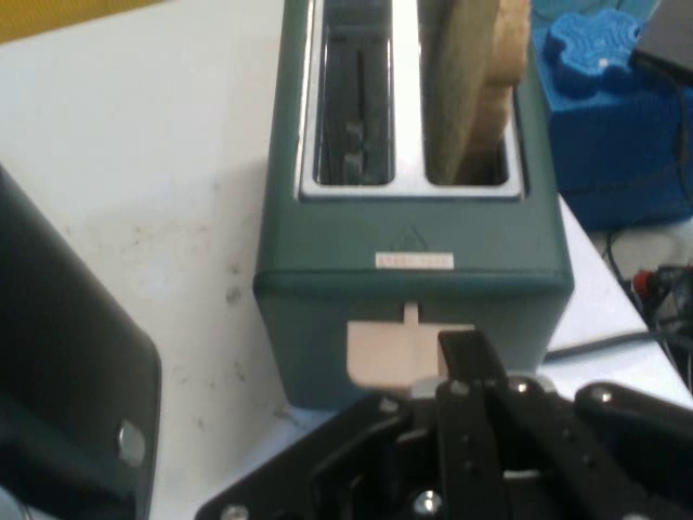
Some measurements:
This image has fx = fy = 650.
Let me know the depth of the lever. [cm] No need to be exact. 26 centimeters.
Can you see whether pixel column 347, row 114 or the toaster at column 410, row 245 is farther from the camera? Pixel column 347, row 114.
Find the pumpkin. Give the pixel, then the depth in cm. Can't see any pumpkin.
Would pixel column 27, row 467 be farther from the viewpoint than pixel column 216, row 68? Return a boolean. False
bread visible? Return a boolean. True
